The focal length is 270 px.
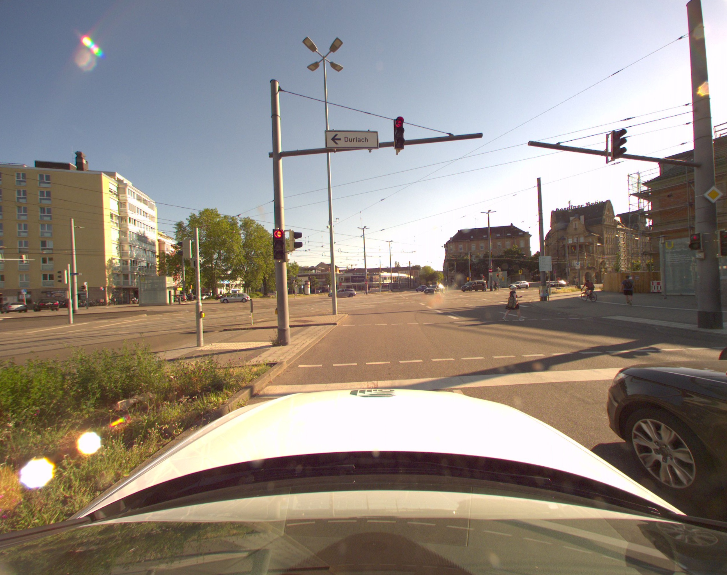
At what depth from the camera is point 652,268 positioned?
28331mm

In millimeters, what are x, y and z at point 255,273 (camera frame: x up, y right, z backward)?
(2906, -27311, -65575)

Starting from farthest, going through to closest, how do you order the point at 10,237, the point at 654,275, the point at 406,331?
the point at 10,237 > the point at 654,275 > the point at 406,331

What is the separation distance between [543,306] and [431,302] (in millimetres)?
8256

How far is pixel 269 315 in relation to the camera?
16979 millimetres

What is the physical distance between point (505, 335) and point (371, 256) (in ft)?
86.1

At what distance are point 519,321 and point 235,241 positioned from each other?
57.3 metres

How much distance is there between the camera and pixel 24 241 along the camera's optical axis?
4411cm

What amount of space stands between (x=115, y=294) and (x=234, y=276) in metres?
20.3

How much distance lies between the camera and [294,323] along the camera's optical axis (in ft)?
38.4

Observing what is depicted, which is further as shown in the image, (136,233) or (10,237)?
(136,233)

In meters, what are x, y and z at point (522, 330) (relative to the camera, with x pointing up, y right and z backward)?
(-1.50, 5.23, -9.24)

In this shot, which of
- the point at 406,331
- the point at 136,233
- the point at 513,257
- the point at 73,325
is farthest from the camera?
the point at 513,257

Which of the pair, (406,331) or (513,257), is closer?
(406,331)

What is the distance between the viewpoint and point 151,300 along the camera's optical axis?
129ft

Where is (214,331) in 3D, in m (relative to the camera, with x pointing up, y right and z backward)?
(-1.85, -6.33, -11.21)

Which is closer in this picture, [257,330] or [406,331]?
[406,331]

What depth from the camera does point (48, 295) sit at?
147ft

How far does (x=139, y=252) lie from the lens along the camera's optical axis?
55862 millimetres

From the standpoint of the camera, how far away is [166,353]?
4.53 meters

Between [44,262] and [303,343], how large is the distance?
64.7 metres

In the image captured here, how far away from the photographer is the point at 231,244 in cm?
5588

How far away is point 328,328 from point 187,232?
6761cm
